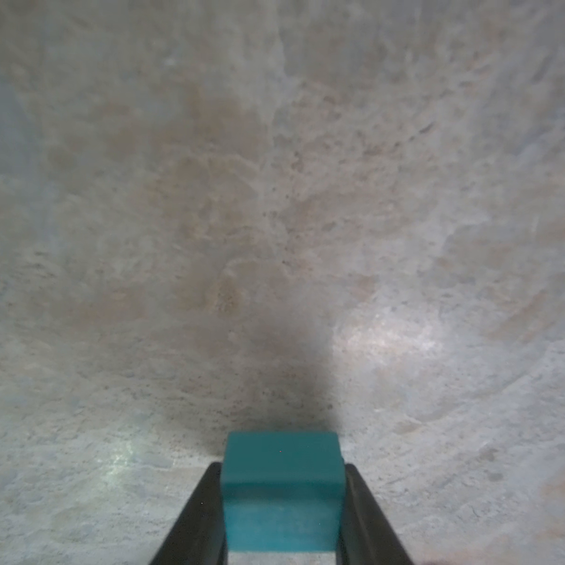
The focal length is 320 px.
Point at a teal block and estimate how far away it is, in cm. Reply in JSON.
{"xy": [284, 469], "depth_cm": 7.7}
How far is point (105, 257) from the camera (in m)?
0.070
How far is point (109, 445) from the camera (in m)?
0.096
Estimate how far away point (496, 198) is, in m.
0.068
